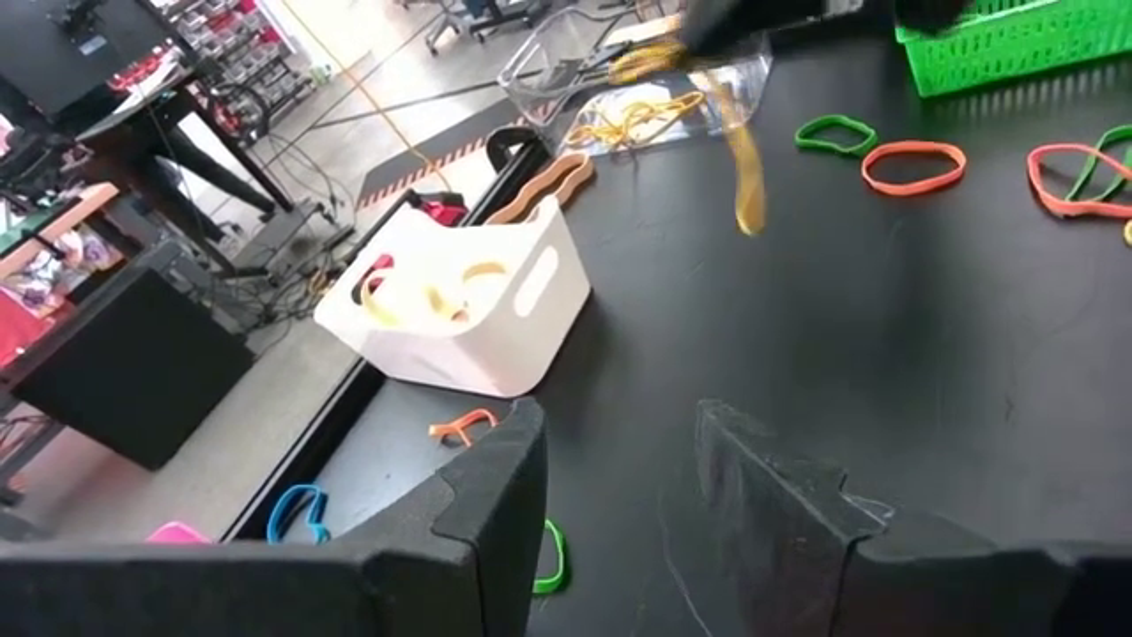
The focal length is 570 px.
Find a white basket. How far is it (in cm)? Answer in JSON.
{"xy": [485, 354], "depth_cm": 37.9}
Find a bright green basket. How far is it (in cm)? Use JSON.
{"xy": [1016, 38], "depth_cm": 39.3}
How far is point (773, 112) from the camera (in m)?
0.524
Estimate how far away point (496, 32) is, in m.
4.481
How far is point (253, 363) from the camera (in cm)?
253.6
